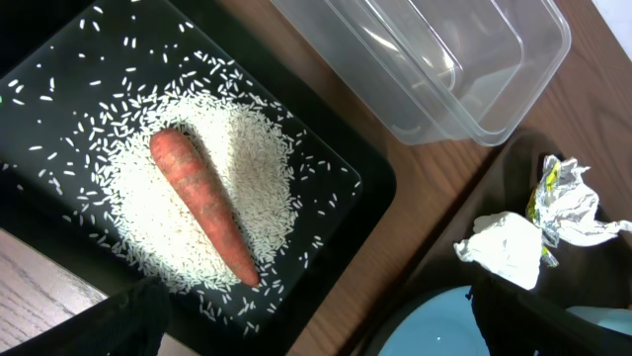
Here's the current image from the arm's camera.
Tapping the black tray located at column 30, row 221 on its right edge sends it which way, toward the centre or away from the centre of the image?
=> Away from the centre.
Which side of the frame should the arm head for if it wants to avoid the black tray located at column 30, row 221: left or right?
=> Right.
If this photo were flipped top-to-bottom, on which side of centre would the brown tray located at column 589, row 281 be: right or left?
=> Right.
